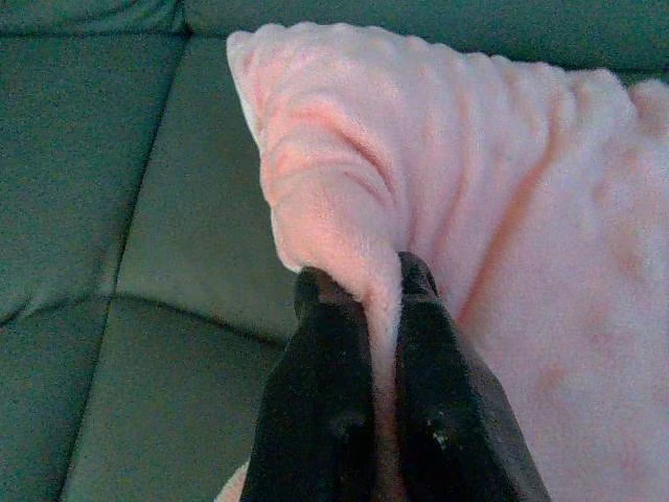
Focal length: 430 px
closer one (the spot at (370, 78), the spot at (89, 450)): spot at (370, 78)
camera-to-spot at (571, 435) distance (inches): 3.2
depth reading for the spot at (66, 28) (inches): 14.6
lens-to-spot at (609, 88) distance (inches): 5.4
depth of the spot at (178, 45) (inches): 15.1
camera range to the spot at (150, 134) (inches): 13.3
measured distance the spot at (89, 450) to the spot at (66, 28) (inches): 13.8
